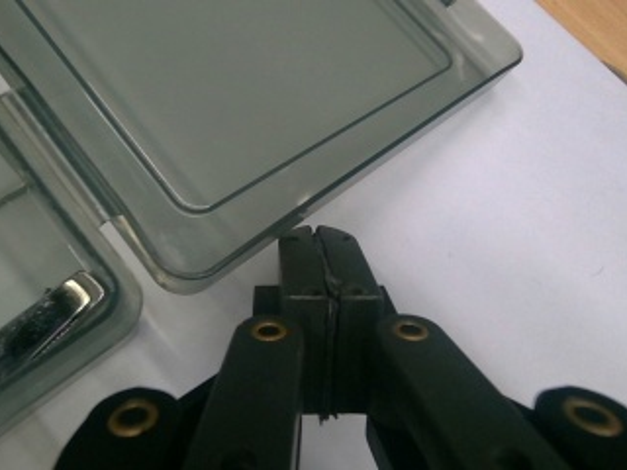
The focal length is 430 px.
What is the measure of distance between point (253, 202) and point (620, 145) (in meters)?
0.14

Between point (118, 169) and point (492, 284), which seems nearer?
point (118, 169)

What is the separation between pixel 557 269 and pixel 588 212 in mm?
26

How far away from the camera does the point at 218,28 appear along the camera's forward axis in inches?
5.14

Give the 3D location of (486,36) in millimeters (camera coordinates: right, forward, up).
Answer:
(63, 160, 72)

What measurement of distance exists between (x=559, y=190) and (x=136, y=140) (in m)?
0.13

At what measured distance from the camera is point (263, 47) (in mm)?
133

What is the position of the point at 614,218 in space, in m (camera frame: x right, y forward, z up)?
(0.099, 0.149, 0.006)

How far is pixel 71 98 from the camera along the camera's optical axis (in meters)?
0.11

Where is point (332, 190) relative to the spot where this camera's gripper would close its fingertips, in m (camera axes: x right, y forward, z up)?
(0.006, 0.011, 0.019)

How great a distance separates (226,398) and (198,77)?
0.10 m

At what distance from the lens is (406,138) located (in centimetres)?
13.6

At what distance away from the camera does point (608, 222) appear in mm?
148

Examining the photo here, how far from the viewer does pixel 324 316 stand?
78mm

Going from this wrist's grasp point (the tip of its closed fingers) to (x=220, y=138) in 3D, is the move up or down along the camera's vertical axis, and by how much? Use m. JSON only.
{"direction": "up", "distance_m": 0.034}

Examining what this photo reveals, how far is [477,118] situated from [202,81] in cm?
9.1

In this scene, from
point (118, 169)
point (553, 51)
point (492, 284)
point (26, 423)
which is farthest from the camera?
point (553, 51)

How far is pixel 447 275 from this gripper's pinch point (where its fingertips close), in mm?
42

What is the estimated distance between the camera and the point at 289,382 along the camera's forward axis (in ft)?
0.19

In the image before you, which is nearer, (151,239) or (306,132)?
(151,239)

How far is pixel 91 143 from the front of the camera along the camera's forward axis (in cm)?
10.8

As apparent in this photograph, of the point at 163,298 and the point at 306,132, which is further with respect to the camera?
the point at 306,132

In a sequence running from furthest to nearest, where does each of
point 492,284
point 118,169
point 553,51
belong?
point 553,51 > point 492,284 > point 118,169

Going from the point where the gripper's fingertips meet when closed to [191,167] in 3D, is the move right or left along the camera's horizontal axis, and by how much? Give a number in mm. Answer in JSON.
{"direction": "left", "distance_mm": 32}

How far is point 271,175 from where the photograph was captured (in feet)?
0.39

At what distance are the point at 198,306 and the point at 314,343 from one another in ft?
0.13

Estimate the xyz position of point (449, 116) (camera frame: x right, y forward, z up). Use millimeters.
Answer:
(45, 145, 39)
